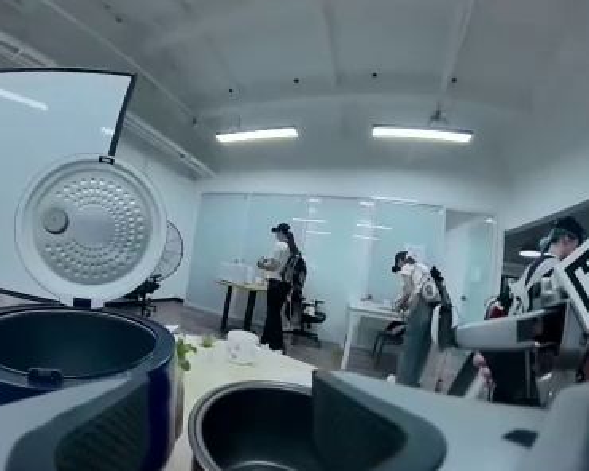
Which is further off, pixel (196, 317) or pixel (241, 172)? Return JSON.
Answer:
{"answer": "pixel (241, 172)"}
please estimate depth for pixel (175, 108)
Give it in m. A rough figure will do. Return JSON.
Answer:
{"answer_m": 3.4}
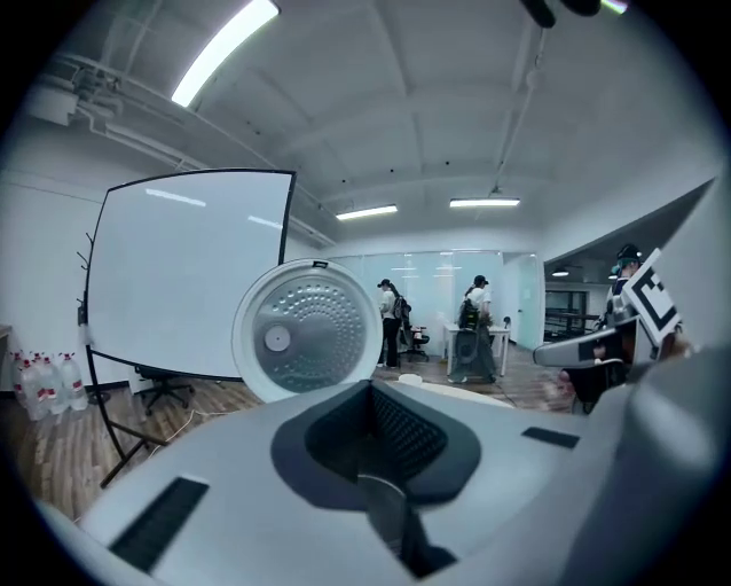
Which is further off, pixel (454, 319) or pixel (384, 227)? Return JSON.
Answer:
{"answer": "pixel (384, 227)"}
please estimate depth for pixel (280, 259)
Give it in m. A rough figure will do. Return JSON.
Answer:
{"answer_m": 0.6}
